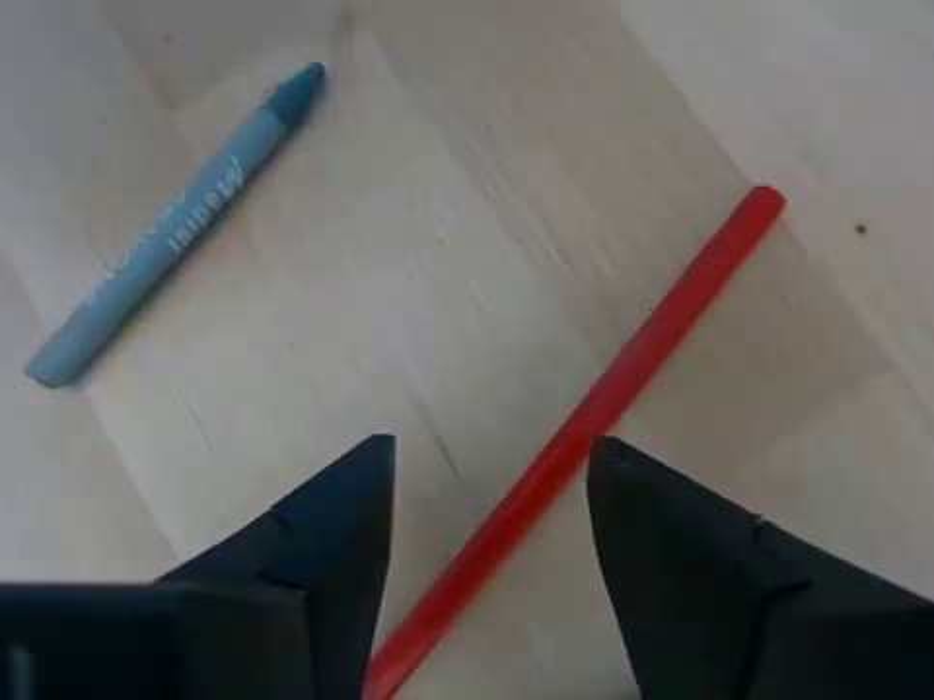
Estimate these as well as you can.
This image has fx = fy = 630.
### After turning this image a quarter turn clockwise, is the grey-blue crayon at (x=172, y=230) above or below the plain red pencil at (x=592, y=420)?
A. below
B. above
B

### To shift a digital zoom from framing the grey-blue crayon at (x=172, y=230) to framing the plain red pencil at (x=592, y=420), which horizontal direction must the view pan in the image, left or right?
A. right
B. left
A

